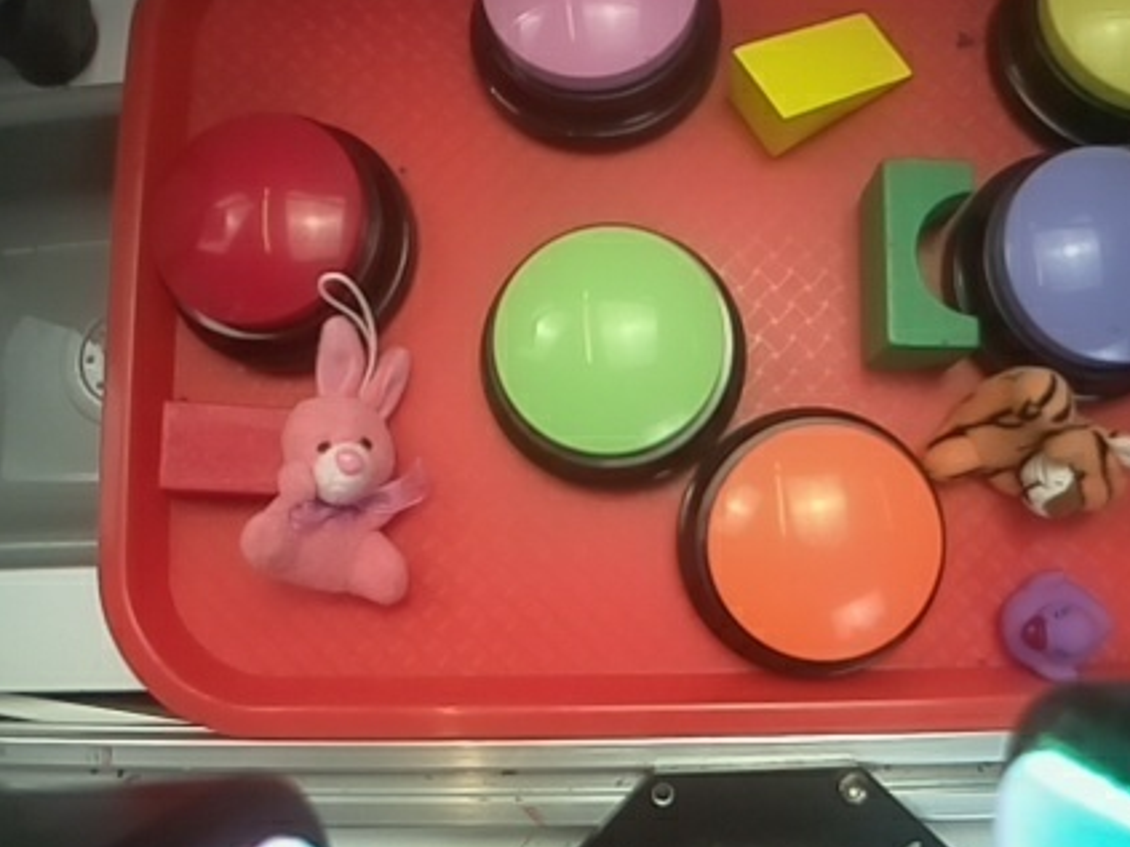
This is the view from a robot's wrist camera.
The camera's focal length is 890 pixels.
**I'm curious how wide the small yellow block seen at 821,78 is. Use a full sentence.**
The breadth of the small yellow block seen at 821,78 is about 3.3 cm.

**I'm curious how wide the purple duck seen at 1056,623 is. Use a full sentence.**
The breadth of the purple duck seen at 1056,623 is about 3.2 cm.

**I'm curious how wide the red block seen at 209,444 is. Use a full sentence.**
The breadth of the red block seen at 209,444 is about 4.0 cm.

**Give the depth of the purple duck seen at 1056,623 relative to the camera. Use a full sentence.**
Along the camera's viewing axis, the purple duck seen at 1056,623 is 28.6 cm out.

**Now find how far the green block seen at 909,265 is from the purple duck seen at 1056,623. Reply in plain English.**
Straight-line distance, the purple duck seen at 1056,623 to the green block seen at 909,265: 12.5 cm.

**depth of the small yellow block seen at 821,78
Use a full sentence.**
From the viewpoint of this photo, the small yellow block seen at 821,78 is 29.2 cm away.

